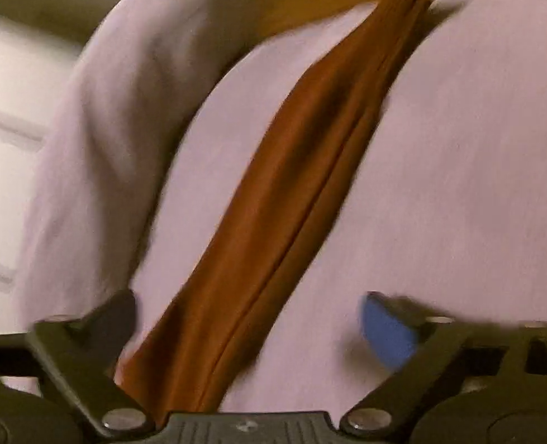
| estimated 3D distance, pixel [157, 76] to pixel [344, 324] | 376 mm |
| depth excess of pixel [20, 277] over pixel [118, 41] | 74 mm |
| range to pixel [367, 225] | 188 mm |
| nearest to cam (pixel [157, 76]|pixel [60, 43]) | pixel [157, 76] |
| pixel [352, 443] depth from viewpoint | 54 mm |
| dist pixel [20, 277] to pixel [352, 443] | 595 mm |
